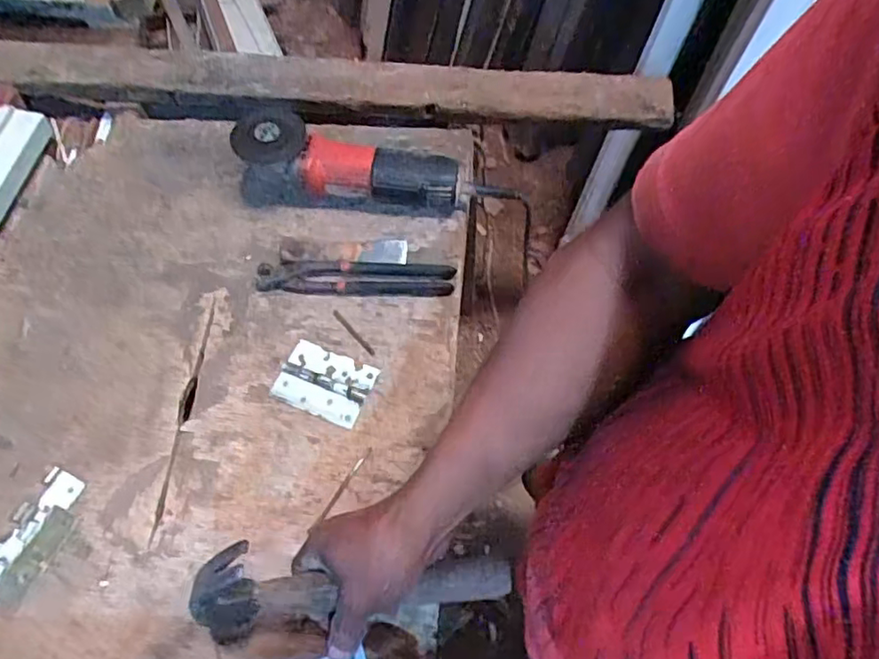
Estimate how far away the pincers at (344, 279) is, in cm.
70.1
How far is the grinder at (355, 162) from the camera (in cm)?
72.0
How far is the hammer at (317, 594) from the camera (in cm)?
45.3
